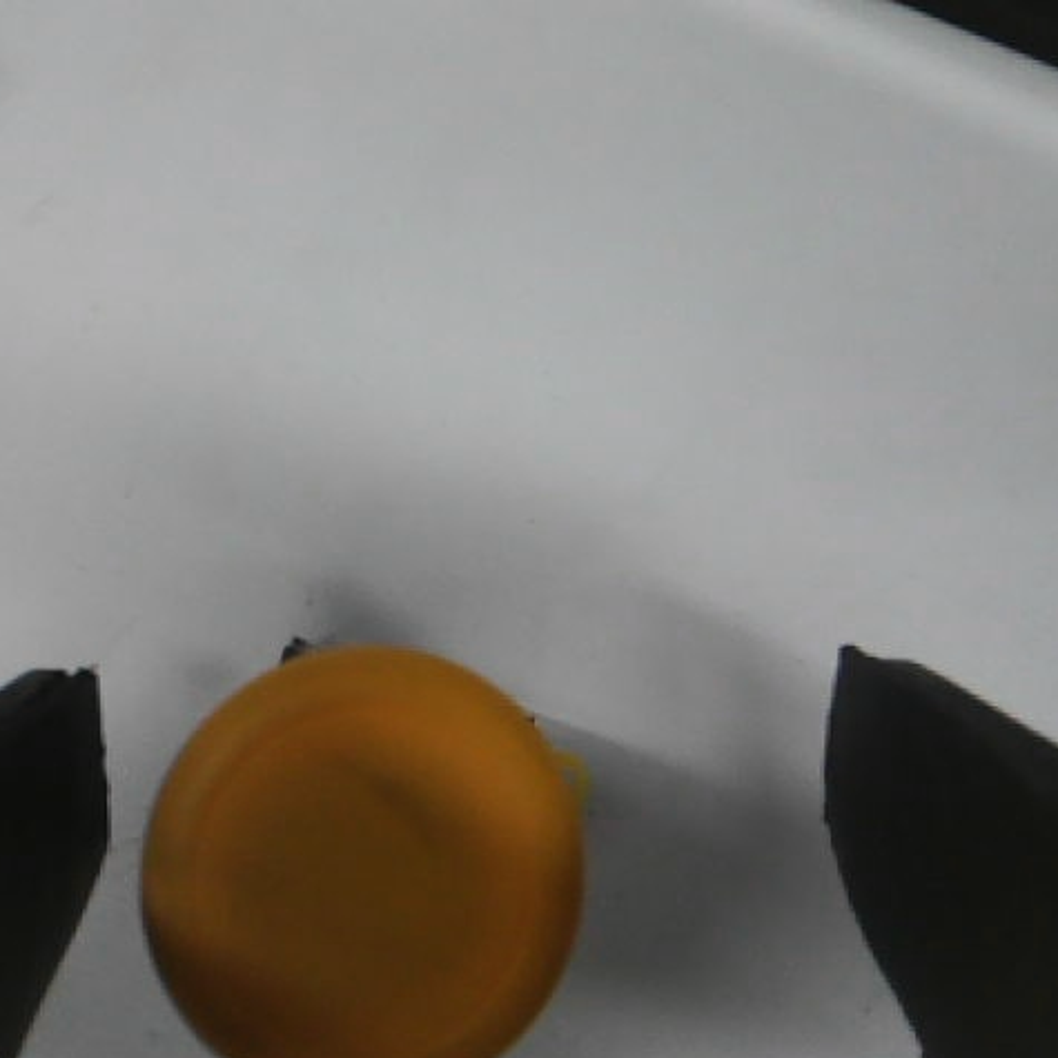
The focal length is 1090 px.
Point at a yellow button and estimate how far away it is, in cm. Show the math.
Location: (361, 867)
Opposite edges: (145, 857), (582, 857)
Span in pixels = 582 - 145 = 437 px
Real span ~ 3.8 cm
Distance from the camera = focal length * real span / span in pixels = 1090 * 3.8 / 437 = 9.5 cm
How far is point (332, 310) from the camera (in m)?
0.178
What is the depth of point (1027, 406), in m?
0.182
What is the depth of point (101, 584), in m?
0.170
